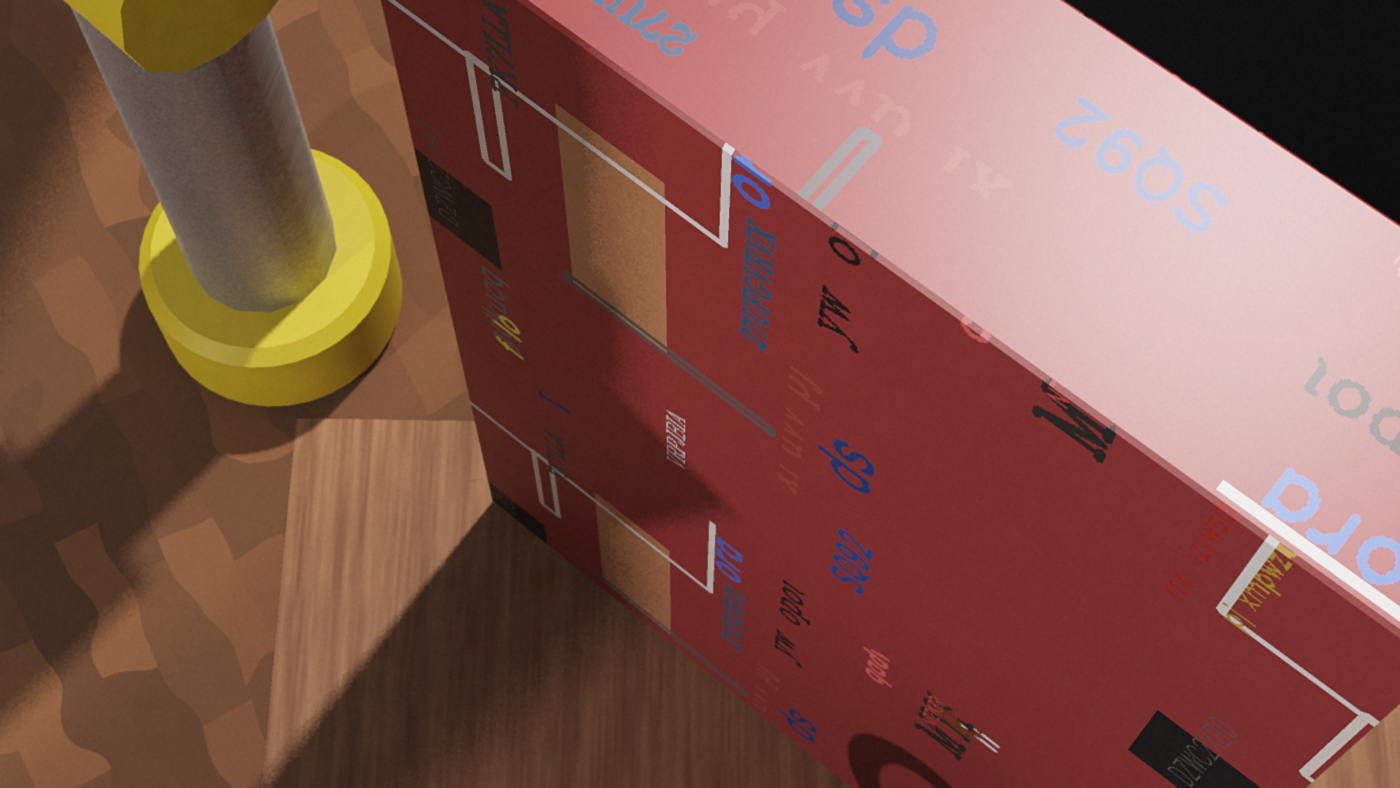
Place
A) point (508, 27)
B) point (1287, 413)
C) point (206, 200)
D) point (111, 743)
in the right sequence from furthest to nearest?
point (111, 743) > point (206, 200) > point (508, 27) > point (1287, 413)

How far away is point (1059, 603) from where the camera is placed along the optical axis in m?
0.384

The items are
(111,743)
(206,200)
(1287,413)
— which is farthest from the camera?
(111,743)

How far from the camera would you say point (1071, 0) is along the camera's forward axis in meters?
1.144

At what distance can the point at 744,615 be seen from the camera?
52.8cm

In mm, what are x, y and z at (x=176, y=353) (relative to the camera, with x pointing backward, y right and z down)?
(-619, -147, -11)

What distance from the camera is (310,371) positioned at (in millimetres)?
608

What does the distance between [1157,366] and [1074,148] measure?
0.038m

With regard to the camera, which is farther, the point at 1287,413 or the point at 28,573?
the point at 28,573

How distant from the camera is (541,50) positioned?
14.00 inches

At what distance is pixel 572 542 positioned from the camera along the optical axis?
58.9 cm

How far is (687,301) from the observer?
396 mm

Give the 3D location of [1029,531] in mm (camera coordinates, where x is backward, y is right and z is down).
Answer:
(-368, 55, 23)

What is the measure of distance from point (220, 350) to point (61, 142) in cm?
10.9

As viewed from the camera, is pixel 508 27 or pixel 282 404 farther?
pixel 282 404

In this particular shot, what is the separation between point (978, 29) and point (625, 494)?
202 mm

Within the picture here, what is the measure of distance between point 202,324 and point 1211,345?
13.68 inches

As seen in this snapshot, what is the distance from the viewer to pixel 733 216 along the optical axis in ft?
1.160

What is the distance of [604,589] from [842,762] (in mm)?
83

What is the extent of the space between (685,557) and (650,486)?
0.104ft

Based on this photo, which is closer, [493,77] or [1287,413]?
[1287,413]

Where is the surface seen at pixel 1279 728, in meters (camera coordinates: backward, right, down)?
(-0.359, 0.095, 0.055)

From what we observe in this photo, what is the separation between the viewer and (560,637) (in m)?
0.601
